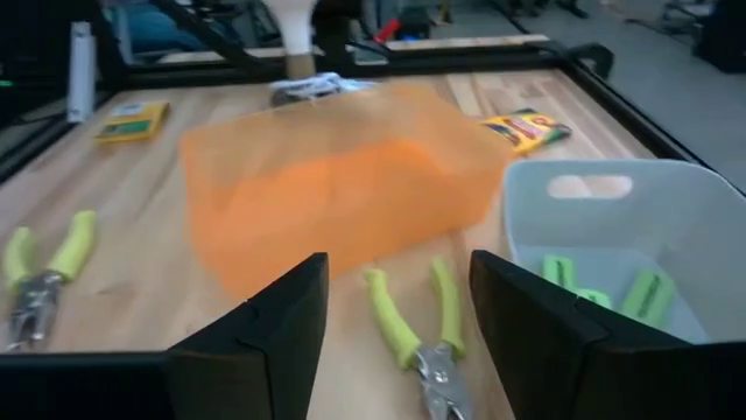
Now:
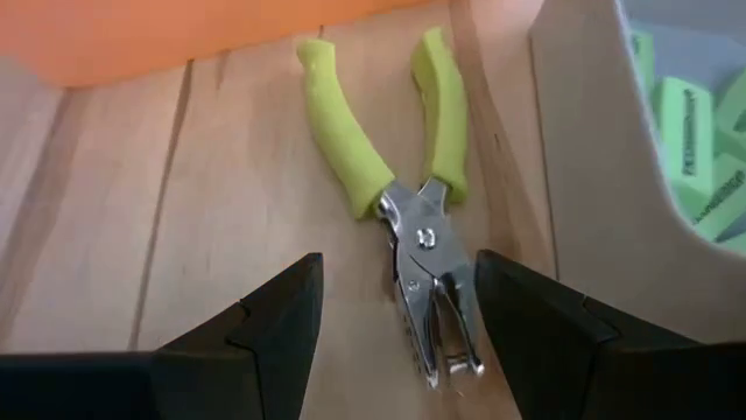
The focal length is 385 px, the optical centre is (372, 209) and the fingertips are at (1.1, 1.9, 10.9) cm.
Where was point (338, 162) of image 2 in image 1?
[389, 336]
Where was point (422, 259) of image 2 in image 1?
[439, 389]
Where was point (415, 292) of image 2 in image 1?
[437, 406]
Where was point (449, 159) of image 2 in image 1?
[451, 330]
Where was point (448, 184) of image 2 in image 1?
[452, 345]
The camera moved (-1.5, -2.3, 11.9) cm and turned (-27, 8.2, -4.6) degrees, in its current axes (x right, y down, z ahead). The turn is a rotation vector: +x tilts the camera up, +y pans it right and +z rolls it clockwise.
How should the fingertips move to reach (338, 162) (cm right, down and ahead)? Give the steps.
Match in image 1: (389, 336)
Lens distortion: small
Corrected for the turn = (389, 336) rotated by (27, -8.2, 4.6) degrees = (331, 149)
Shift in y = 149 - 162 = -13 px
Pixels from centre = 149 - 209 = -60 px
Depth = (focal length * move down - pixels from centre * move ahead) / shift = (385 * (-2.3) - (-60) * 11.9) / (-13) = (-885.5 - (-714)) / (-13) = -171.5 / (-13) = 13.2 cm
Right of the camera = (x - centre x) * depth / focal length = (338 - 372) * 13.2 / 385 = -1.2 cm
Down from the camera = (y - centre y) * depth / focal length = (162 - 209) * 13.2 / 385 = -1.6 cm
Offset = (right, down, depth) - fingertips = (-1.2, -1.6, 13.2) - (1.1, 1.9, 10.9) = (-2.3, -3.5, 2.3) cm
Would the fingertips close on that exact spot? no
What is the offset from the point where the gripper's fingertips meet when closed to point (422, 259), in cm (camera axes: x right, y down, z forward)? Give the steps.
Match in image 1: (439, 389)
Lens distortion: small
Corrected for the turn = (439, 389) rotated by (27, -8.2, 4.6) degrees = (373, 197)
Shift in y = 197 - 259 = -62 px
Pixels from centre = 197 - 209 = -12 px
Depth = (focal length * move down - pixels from centre * move ahead) / shift = (385 * (-2.3) - (-12) * 11.9) / (-62) = (-885.5 - (-142.8)) / (-62) = -742.7 / (-62) = 12.0 cm
Right of the camera = (x - centre x) * depth / focal length = (422 - 372) * 12.0 / 385 = 1.6 cm
Down from the camera = (y - centre y) * depth / focal length = (259 - 209) * 12.0 / 385 = 1.6 cm
Offset = (right, down, depth) - fingertips = (1.6, 1.6, 12.0) - (1.1, 1.9, 10.9) = (0.5, -0.3, 1.1) cm
Would the fingertips close on that exact spot? maybe
